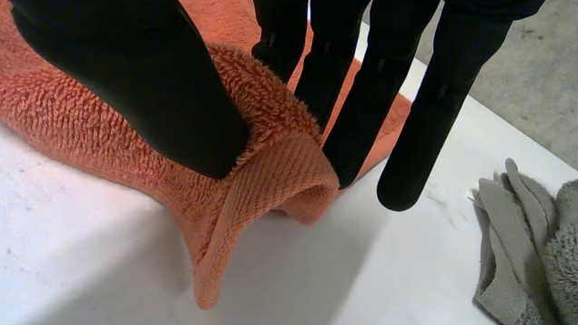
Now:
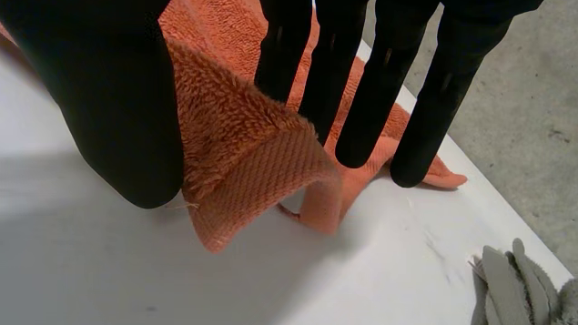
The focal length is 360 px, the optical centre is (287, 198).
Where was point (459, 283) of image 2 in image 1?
[463, 223]
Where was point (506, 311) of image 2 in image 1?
[509, 239]
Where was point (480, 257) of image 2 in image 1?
[477, 189]
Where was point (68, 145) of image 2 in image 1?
[107, 237]
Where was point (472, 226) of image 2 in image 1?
[465, 158]
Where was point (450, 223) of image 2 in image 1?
[443, 164]
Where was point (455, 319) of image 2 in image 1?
[466, 259]
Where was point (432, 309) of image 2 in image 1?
[444, 258]
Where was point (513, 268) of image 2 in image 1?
[509, 191]
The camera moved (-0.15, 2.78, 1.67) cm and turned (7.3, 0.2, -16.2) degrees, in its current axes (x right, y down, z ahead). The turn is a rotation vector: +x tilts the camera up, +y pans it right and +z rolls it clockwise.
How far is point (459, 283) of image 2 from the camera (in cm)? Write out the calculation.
Same point in image 1: (463, 223)
Lens distortion: small
Without the rotation = (463, 223) rotated by (-7.3, -0.2, 16.2) degrees = (445, 319)
Disparity in y = 319 - 283 = 36 px
Pixels from centre = 319 - 198 = 121 px
Depth = (focal length * move down - pixels from centre * move ahead) / disparity = (360 * 2.78 - 121 * 1.67) / 36 = (1000.8 - 202.07) / 36 = 798.73 / 36 = 22.2 cm
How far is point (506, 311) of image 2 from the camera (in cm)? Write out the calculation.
Same point in image 1: (509, 239)
Lens distortion: small
Without the rotation = (509, 239) rotated by (-7.3, -0.2, 16.2) degrees = (487, 349)
Disparity in y = 349 - 311 = 38 px
Pixels from centre = 349 - 198 = 151 px
Depth = (focal length * move down - pixels from centre * move ahead) / disparity = (360 * 2.78 - 151 * 1.67) / 38 = (1000.8 - 252.17) / 38 = 748.63 / 38 = 19.7 cm
